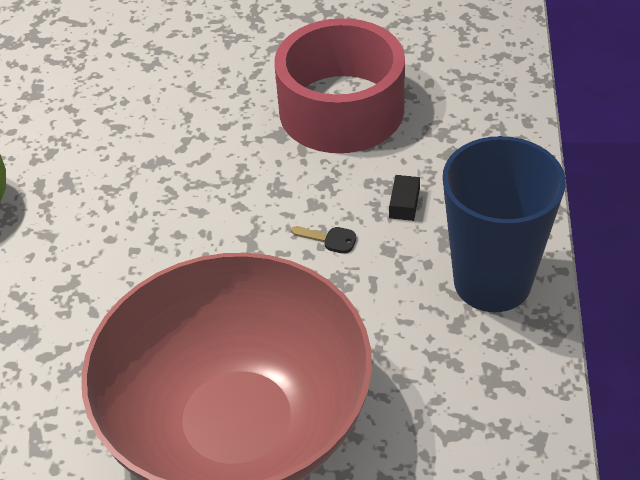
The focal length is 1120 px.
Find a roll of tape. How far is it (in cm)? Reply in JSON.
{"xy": [335, 59], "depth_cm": 83.9}
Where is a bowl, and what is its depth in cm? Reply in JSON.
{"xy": [227, 371], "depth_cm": 67.1}
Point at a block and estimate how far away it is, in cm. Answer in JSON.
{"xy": [404, 197], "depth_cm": 74.6}
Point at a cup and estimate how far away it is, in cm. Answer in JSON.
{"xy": [499, 192], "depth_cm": 69.0}
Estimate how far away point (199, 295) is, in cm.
67.1
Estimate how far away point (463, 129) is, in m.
0.807
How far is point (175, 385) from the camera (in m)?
0.663
